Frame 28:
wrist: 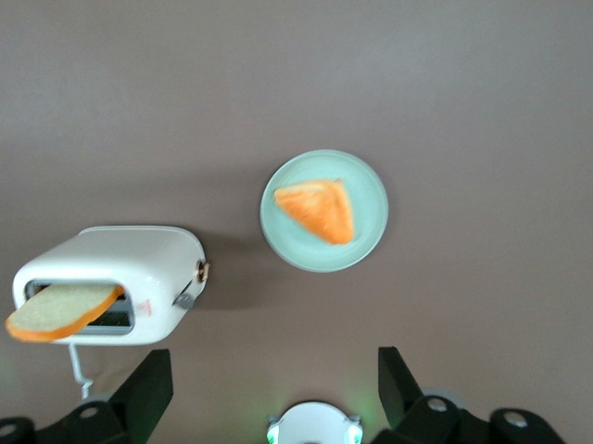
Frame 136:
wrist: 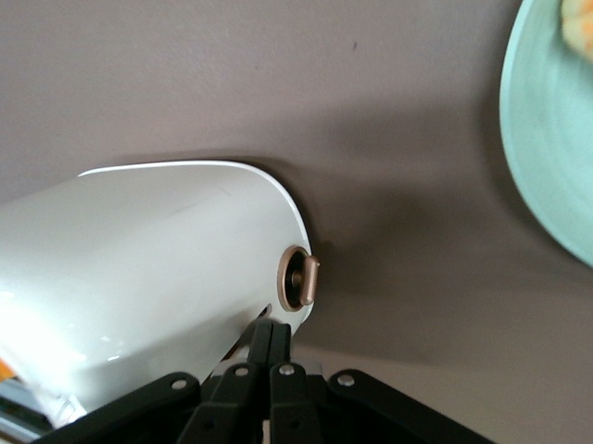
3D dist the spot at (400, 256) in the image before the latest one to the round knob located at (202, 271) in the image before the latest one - 13.2 in
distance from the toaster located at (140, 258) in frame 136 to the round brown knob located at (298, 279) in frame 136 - 3.9 in
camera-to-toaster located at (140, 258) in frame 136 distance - 5.6 in
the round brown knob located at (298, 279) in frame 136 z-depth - 8.5 in
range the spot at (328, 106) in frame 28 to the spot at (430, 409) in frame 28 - 19.9 in
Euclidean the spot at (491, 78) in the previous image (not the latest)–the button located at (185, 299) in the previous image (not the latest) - 21.4 in
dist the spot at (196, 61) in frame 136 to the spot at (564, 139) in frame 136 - 8.3 in
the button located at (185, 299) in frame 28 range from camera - 19.5 in
